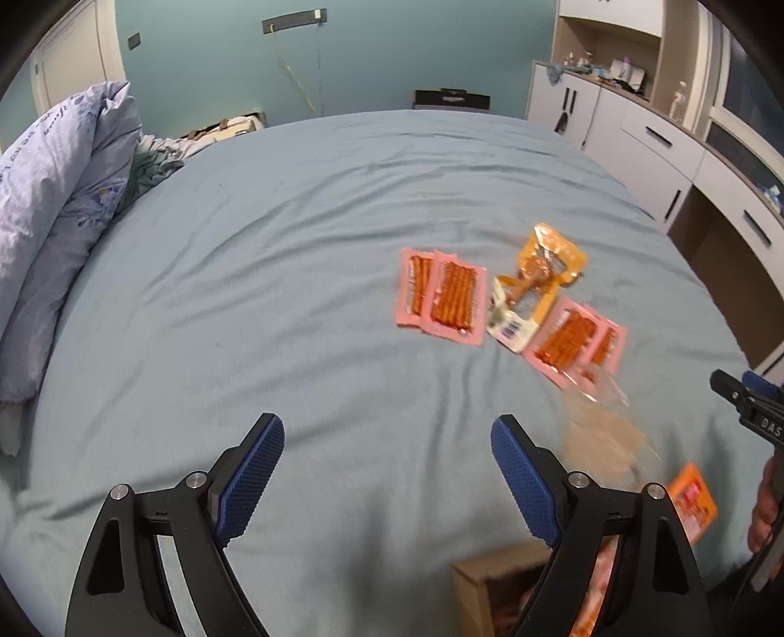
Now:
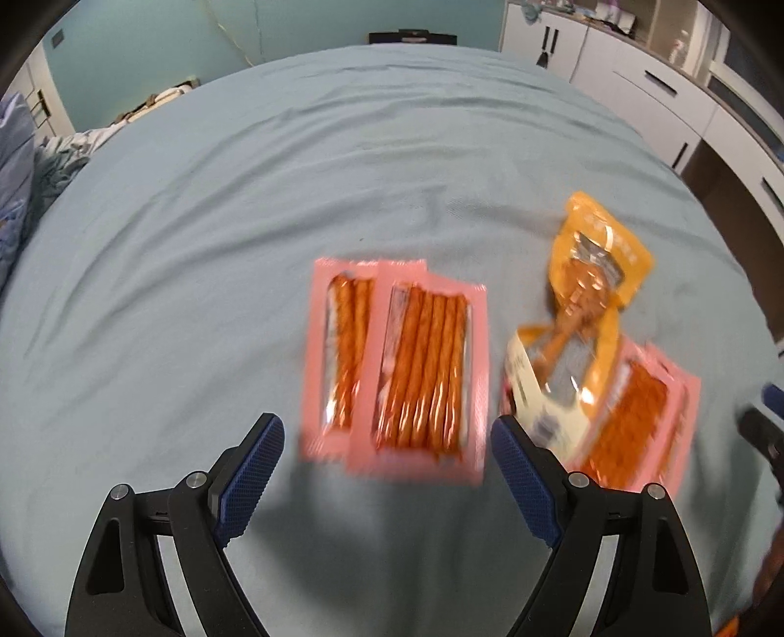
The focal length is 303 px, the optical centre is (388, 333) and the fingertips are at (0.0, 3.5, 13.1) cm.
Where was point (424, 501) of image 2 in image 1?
[453, 349]
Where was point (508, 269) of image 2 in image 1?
[498, 262]
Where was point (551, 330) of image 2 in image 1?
[517, 283]
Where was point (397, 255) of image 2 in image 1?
[443, 250]
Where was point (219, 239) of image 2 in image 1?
[341, 232]
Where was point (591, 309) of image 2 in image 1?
[539, 277]
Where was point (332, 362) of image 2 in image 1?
[412, 288]
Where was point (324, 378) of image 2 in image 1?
[408, 294]
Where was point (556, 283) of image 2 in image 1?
[522, 266]
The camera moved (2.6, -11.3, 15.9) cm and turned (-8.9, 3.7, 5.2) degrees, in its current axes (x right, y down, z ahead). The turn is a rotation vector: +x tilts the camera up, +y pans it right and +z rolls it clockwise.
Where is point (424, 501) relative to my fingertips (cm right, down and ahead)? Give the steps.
Same point in image 1: (453, 349)
Lens distortion: too large to triangulate
Estimated depth: about 12.5 cm
Right of the camera: about 1.7 cm
Down from the camera: about 7.8 cm
Offset = (right, down, depth) - fingertips = (1.7, 7.8, 12.5) - (0.0, 3.5, 13.1) = (1.7, 4.3, -0.6) cm
Is that point where the fingertips would close? no
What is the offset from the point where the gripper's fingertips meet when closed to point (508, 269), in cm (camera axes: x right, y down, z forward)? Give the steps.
Same point in image 1: (498, 262)
Lens distortion: too large to triangulate
Estimated depth: about 18.2 cm
Right of the camera: about 7.7 cm
Down from the camera: about -4.1 cm
Offset = (right, down, depth) - fingertips = (7.7, -4.1, 18.2) - (0.0, 3.5, 13.1) = (7.7, -7.6, 5.1) cm
Is that point where the fingertips would close? no
